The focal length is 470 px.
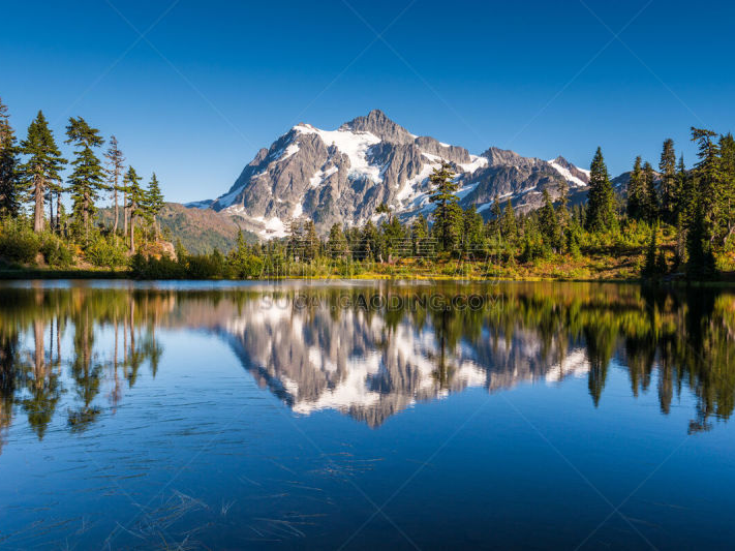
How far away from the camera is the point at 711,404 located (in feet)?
37.9

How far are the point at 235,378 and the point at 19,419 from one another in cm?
527

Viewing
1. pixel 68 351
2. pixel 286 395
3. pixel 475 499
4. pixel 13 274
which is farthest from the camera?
pixel 13 274

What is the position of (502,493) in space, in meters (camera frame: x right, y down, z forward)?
(2.04, 3.28, 6.99)

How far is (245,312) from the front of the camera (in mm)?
31698

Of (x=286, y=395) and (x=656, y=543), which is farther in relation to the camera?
(x=286, y=395)

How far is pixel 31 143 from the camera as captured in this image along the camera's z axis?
78.3 metres

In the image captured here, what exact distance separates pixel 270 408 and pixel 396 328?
14227mm

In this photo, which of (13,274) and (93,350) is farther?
(13,274)

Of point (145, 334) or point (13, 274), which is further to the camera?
point (13, 274)

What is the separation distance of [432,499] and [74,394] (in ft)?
32.9

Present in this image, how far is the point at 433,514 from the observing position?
645 cm

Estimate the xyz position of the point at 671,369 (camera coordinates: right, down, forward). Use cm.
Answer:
(1003, 311, 1519)

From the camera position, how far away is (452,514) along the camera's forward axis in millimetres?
6438

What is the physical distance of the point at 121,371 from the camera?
1486 cm

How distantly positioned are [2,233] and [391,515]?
84.3m

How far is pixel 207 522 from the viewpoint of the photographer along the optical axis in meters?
6.34

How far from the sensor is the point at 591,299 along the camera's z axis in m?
43.7

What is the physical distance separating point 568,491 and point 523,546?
1875 millimetres

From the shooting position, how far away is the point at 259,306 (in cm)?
3636

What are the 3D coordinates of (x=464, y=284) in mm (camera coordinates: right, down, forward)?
(14507, 1426, 69527)

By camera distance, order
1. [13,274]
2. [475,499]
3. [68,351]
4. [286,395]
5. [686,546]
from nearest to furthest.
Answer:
[686,546]
[475,499]
[286,395]
[68,351]
[13,274]

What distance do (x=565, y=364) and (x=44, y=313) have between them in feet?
91.0
